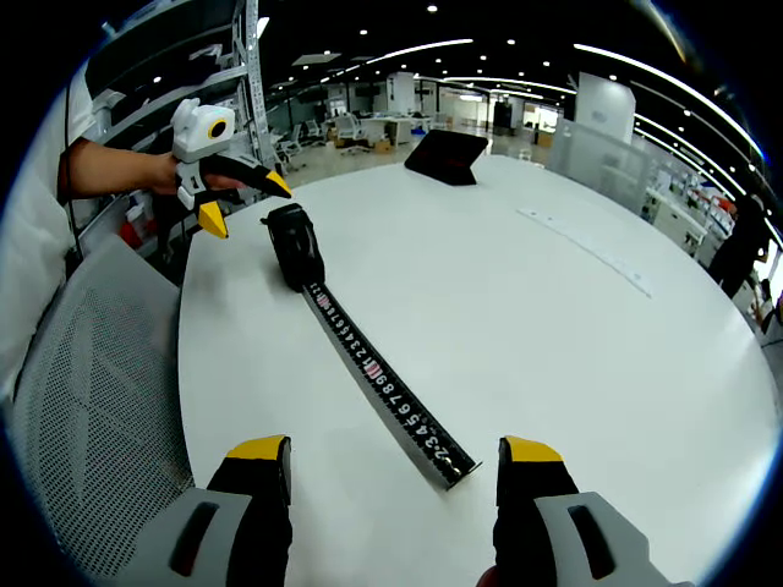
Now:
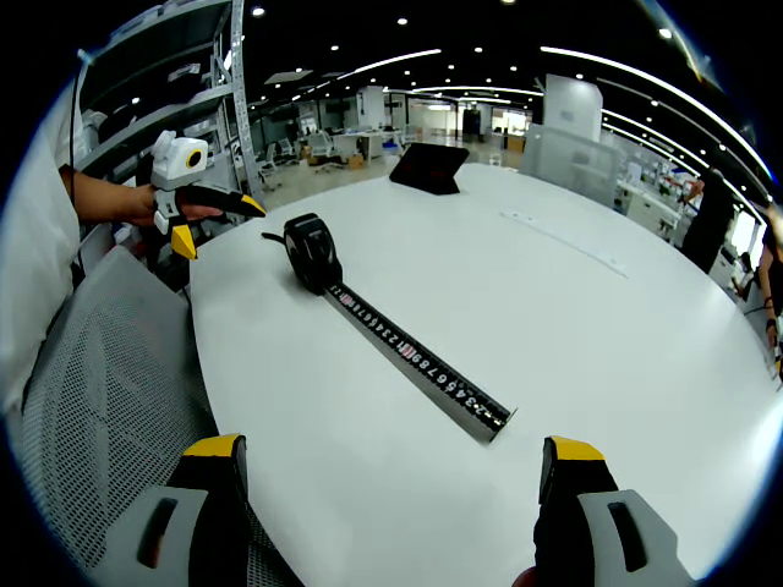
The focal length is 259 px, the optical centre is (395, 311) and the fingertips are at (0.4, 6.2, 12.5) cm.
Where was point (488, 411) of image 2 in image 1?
[450, 456]
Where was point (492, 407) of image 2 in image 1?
[455, 452]
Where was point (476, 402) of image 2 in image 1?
[438, 444]
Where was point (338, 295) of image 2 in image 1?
[316, 294]
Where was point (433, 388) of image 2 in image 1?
[392, 419]
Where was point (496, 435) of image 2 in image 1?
[454, 485]
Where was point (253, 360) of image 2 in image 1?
[224, 358]
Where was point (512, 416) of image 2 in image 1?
[475, 467]
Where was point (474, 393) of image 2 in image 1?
[437, 432]
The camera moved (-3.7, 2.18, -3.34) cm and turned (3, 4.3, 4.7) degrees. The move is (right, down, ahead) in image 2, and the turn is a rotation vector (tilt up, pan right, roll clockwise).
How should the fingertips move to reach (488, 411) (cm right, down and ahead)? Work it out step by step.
Match in image 1: (450, 456)
Lens distortion: too large to triangulate
Estimated depth ≈ 16.9 cm
Right of the camera ≈ 6.8 cm
Down from the camera ≈ 7.3 cm
Offset = (right, down, depth) - fingertips = (6.8, 7.3, 16.9) - (0.4, 6.2, 12.5) = (6.4, 1.1, 4.4) cm
Between the fingers? no
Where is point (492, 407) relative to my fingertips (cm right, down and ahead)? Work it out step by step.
Match in image 1: (455, 452)
Lens distortion: too large to triangulate
Estimated depth ≈ 17.0 cm
Right of the camera ≈ 7.1 cm
Down from the camera ≈ 7.0 cm
Offset = (right, down, depth) - fingertips = (7.1, 7.0, 17.0) - (0.4, 6.2, 12.5) = (6.7, 0.8, 4.5) cm
Between the fingers? no
